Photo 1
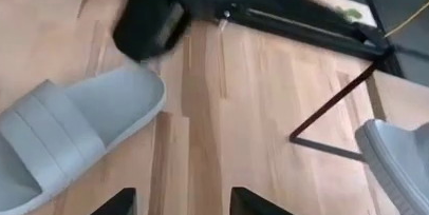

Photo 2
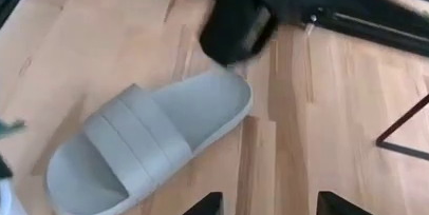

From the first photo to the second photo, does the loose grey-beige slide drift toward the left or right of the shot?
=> right
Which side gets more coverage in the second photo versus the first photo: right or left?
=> left
